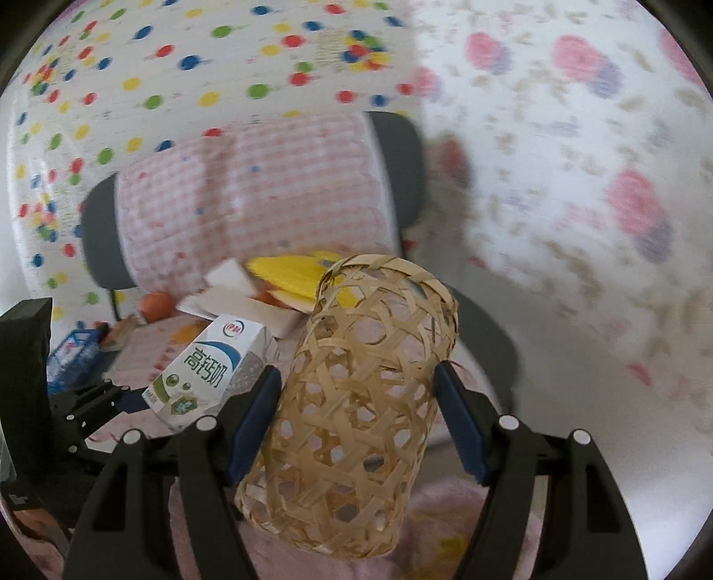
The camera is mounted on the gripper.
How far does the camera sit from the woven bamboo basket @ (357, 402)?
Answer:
around 10.3 cm
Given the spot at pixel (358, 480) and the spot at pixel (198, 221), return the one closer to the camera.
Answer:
the spot at pixel (358, 480)
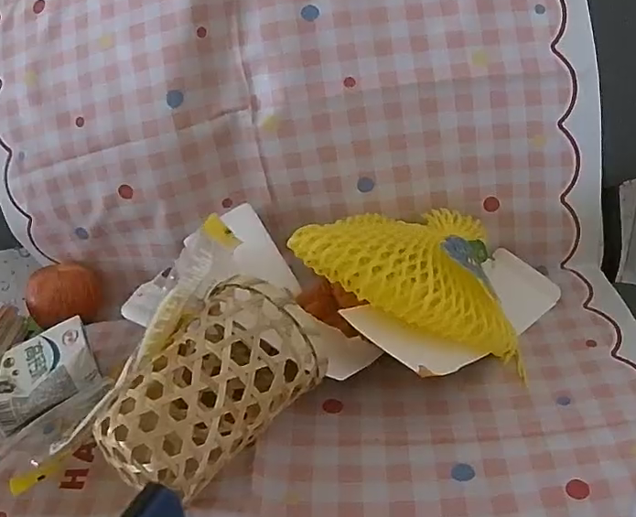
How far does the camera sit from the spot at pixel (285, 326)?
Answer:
around 33.1 cm
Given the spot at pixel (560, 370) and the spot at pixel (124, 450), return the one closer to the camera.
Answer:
the spot at pixel (124, 450)
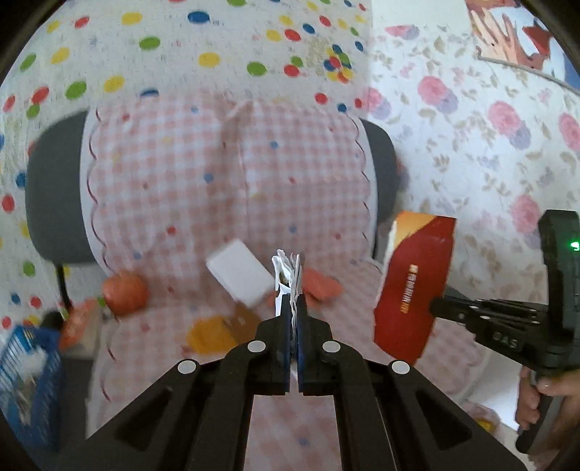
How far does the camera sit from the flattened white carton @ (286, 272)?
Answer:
around 12.3 cm
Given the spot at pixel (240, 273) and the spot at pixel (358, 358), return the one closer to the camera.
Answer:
the spot at pixel (358, 358)
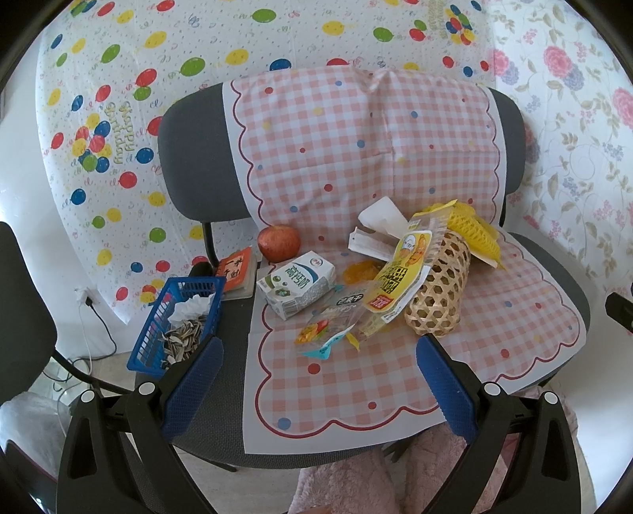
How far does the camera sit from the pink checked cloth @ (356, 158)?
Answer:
around 38.7 cm
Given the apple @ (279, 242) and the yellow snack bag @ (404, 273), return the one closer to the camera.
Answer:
the yellow snack bag
